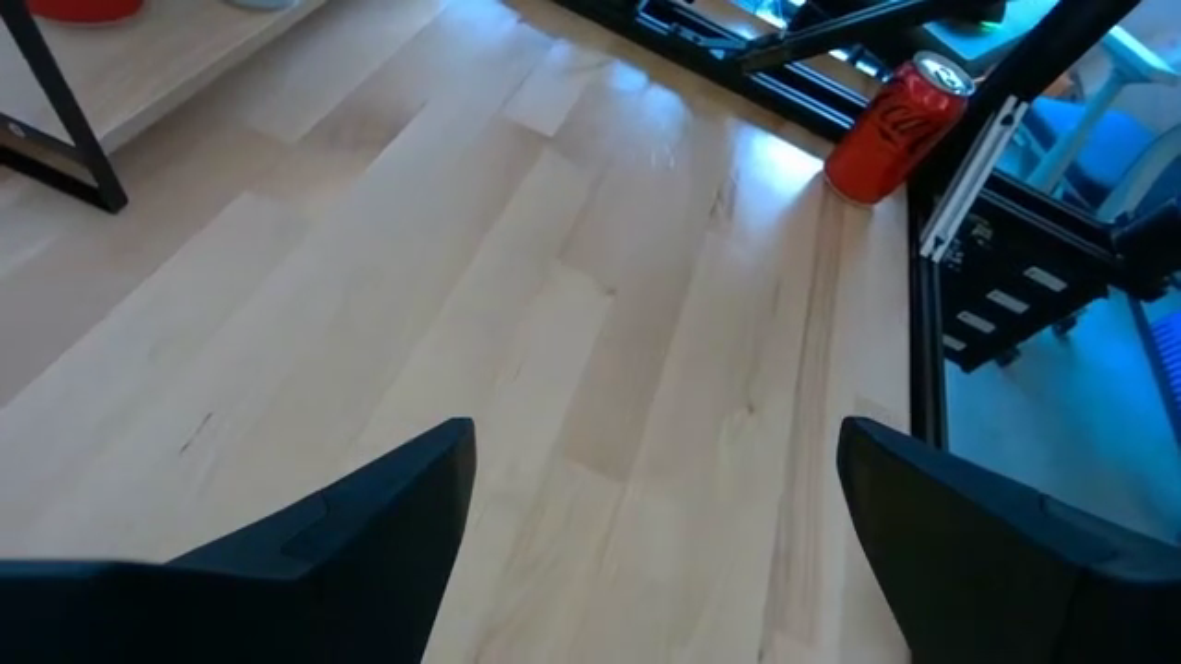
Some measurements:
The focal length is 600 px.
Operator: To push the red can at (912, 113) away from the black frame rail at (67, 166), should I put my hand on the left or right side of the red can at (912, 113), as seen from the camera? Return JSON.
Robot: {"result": "left"}
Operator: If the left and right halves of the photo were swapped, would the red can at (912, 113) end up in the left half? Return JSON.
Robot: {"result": "yes"}
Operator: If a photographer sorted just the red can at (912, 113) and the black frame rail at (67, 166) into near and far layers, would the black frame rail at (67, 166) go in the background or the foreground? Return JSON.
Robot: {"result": "the foreground"}
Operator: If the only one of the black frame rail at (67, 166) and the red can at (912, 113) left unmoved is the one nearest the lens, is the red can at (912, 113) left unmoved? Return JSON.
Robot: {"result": "no"}
